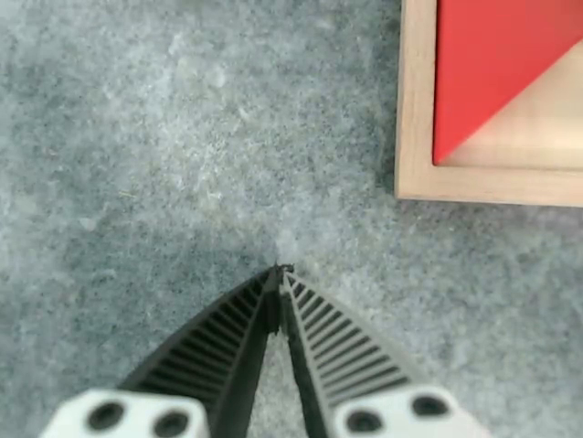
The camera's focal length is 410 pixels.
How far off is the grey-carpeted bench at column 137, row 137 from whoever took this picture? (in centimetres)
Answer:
Approximately 14.5 cm.
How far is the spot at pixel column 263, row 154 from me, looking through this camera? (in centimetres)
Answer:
Approximately 14.0 cm.
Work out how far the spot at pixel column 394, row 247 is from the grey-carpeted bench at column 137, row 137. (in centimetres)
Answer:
Approximately 9.5 cm.
